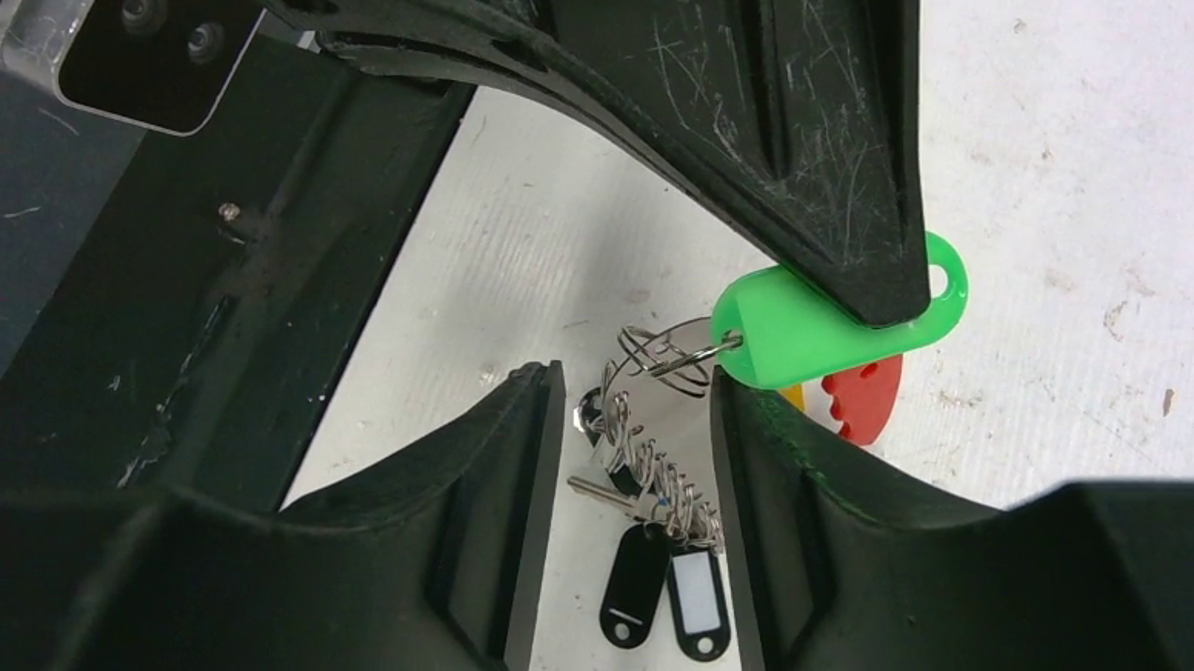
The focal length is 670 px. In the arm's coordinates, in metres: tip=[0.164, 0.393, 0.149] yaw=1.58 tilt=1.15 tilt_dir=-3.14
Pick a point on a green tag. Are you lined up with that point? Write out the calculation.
Green tag: pixel (803, 340)
Spot straight below the gripper: (630, 434)
Gap right in the picture ≈ 0.030 m
Gap up in the picture ≈ 0.003 m
Picture right, in the arm's axes = (cos(yaw), sin(yaw)) = (cos(1.58), sin(1.58)) = (-0.009, 1.000)
Picture up, in the arm's axes = (-sin(yaw), cos(yaw)) = (-1.000, -0.009)
Move = gap right × picture right + gap up × picture up = 0.030 × (-0.009, 1.000) + 0.003 × (-1.000, -0.009) = (-0.003, 0.030) m
Goal = tip + move = (0.164, 0.393) + (-0.003, 0.030) = (0.161, 0.423) m
Length of the move = √((-0.003)² + 0.030²) = 0.030 m
Lined up (within 0.02 m)? 0.030 ≥ 0.02, so no
